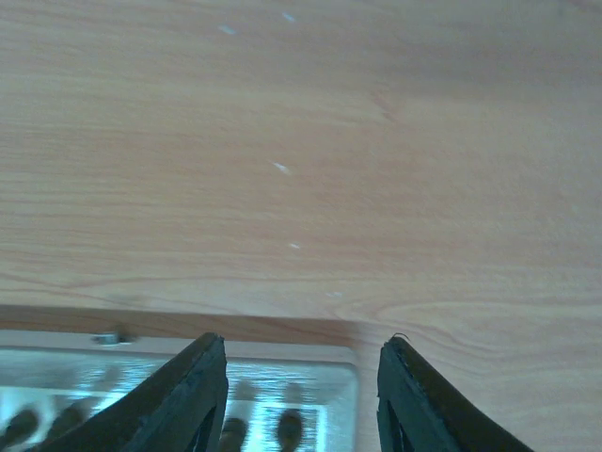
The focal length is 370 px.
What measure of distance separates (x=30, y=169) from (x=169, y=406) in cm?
22.8

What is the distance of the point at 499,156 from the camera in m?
0.213

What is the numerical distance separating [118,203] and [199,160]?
57mm

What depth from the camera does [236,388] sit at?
0.671 ft

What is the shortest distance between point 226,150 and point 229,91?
0.034 meters

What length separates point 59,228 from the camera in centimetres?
22.5

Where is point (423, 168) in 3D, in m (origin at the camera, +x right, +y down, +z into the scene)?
(0.071, -0.033, 0.215)

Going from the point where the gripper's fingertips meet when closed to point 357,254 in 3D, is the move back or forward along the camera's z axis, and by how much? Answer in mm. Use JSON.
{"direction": "forward", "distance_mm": 125}

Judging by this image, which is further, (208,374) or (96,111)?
(96,111)

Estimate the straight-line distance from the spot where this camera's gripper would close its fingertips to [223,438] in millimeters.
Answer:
127

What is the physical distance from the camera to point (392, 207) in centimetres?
21.7

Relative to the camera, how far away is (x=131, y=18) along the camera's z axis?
8.34 inches

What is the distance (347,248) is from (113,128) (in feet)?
0.514

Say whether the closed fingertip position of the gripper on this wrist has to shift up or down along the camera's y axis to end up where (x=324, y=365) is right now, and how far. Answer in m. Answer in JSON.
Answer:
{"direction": "down", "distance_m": 0.043}

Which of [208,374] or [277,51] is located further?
[277,51]

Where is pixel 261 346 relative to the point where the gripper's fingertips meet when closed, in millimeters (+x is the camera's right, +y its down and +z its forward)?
(-26, 39, 127)

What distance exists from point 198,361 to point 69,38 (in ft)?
0.752

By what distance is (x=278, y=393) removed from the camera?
20.4 centimetres

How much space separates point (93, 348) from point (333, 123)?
0.189 m

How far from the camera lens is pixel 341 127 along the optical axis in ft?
0.703

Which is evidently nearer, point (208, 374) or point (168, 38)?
point (208, 374)

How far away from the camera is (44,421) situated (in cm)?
21.0

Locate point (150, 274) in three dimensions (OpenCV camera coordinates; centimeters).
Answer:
(-9.3, 3.0, 22.6)

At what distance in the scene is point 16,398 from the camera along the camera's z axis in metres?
0.209

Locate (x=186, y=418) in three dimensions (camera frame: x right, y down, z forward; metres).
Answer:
(-0.021, 0.035, 0.066)
